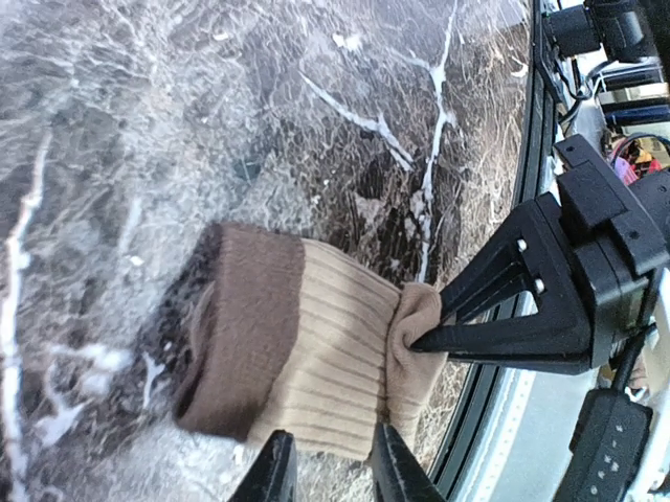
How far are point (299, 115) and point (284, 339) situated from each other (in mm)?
85

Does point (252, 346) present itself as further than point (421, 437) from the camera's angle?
No

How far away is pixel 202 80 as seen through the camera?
0.11 m

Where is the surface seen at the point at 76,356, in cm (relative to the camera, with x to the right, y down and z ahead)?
(-7.4, 3.1, 8.6)

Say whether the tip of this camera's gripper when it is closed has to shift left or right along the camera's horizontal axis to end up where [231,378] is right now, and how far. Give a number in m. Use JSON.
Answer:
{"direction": "left", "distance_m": 0.034}

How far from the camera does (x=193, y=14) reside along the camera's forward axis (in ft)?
0.34

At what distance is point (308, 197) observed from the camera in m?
0.14

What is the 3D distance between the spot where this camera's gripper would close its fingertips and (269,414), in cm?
4.1

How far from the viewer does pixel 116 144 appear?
0.09m

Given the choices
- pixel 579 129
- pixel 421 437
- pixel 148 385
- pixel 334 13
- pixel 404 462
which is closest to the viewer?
pixel 404 462

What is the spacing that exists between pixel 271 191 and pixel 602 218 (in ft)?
0.38

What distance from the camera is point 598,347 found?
0.320ft

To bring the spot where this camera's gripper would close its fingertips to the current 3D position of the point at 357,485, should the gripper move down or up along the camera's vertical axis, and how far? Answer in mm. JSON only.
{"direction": "down", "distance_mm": 66}

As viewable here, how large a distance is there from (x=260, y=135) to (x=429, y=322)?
105 mm

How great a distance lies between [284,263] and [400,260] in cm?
6.5

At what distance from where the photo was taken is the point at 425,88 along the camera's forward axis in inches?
7.16

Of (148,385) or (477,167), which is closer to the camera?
(148,385)

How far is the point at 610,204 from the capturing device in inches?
3.62

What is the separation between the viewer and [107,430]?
9.0 cm

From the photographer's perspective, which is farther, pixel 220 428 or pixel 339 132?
pixel 339 132

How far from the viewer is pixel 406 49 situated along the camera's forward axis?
0.567 ft

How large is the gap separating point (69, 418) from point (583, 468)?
0.519ft

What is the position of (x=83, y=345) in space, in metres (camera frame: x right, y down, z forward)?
(-0.072, 0.028, 0.088)

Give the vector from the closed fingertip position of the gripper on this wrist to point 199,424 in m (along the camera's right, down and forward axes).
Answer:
(-0.046, 0.007, 0.018)

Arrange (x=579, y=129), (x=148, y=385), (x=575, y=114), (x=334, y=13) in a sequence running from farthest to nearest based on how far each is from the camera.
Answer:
1. (x=579, y=129)
2. (x=575, y=114)
3. (x=334, y=13)
4. (x=148, y=385)

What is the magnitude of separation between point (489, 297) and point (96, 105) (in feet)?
0.56

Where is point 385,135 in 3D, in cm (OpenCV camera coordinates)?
(2.8, -5.5, 16.2)
